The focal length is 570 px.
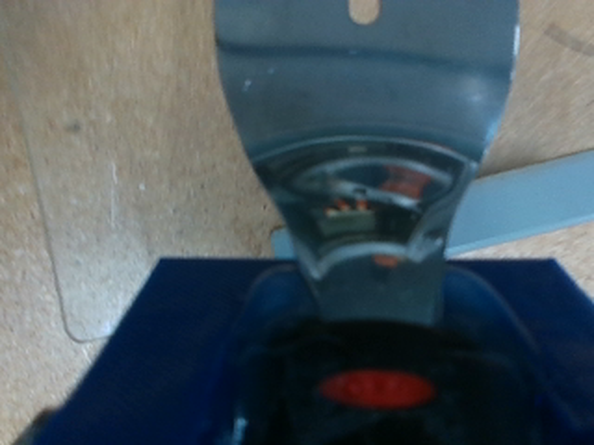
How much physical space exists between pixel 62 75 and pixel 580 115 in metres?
0.231

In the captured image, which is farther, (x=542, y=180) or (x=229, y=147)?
(x=229, y=147)

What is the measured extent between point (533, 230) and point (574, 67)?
0.343 feet

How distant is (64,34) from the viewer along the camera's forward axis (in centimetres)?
25.4

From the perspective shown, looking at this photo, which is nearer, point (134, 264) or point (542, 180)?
point (542, 180)

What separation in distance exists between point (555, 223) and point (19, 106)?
226 millimetres

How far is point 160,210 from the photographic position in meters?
0.253

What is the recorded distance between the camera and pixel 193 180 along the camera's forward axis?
0.253 meters

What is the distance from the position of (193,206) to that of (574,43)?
0.606 ft

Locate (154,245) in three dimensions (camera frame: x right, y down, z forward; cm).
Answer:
(-6.7, 1.1, 25.3)

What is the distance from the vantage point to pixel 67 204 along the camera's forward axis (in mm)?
253

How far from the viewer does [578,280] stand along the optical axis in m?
0.254

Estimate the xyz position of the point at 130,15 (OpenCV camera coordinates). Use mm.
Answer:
(-78, -91, 254)

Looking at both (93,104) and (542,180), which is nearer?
(542,180)

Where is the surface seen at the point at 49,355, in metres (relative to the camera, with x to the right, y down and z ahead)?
(-0.113, 0.059, 0.251)

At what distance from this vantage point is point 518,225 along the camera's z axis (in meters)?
0.192

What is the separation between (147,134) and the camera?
0.832 ft

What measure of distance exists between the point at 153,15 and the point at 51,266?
12.0cm

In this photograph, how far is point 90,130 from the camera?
0.253 metres

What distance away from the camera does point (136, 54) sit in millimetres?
254

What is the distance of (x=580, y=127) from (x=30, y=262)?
251mm
